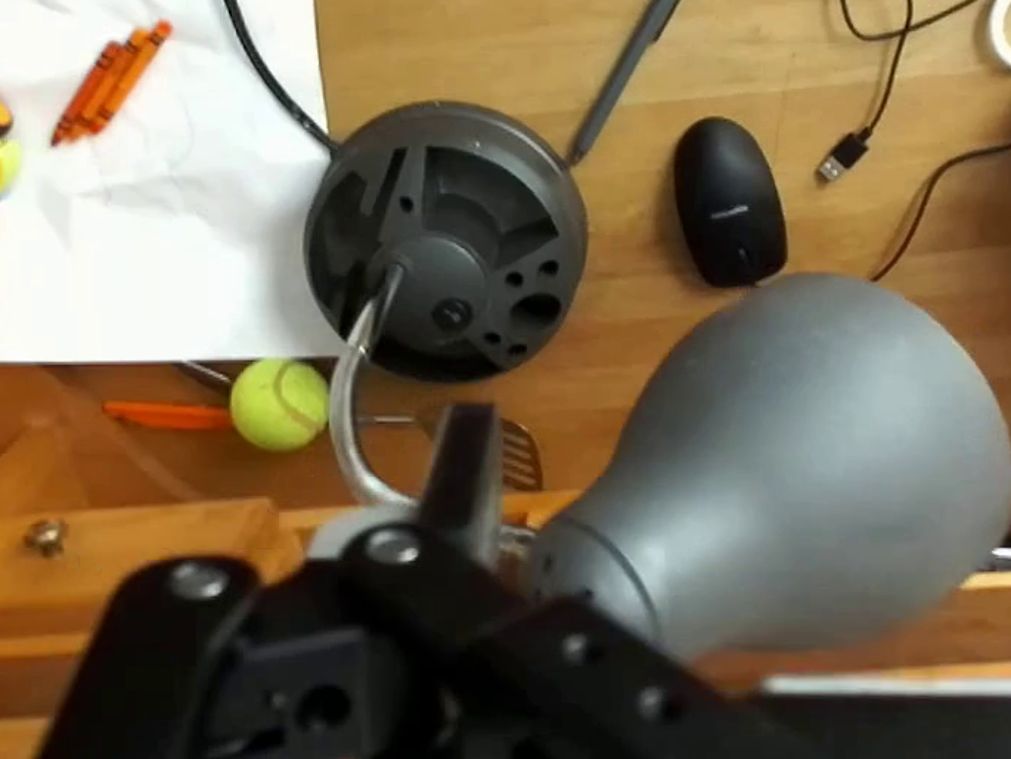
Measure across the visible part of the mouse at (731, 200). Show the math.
True size ≈ 6.1 cm
Endpoints: (678, 216), (777, 188)
Size in the image = √((777 - 678)² + (216 - 188)²) = 103 px
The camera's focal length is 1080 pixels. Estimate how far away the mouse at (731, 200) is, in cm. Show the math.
Distance from the camera = focal length × true size / size in the image = 1080 × 6.1 / 103 = 64.0 cm
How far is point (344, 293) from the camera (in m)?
0.636
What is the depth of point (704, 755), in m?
0.078
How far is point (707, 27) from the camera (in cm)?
62.0
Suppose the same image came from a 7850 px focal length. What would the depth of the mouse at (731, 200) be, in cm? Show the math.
Distance from the camera = focal length × true size / size in the image = 7850 × 6.1 / 103 = 464.9 cm
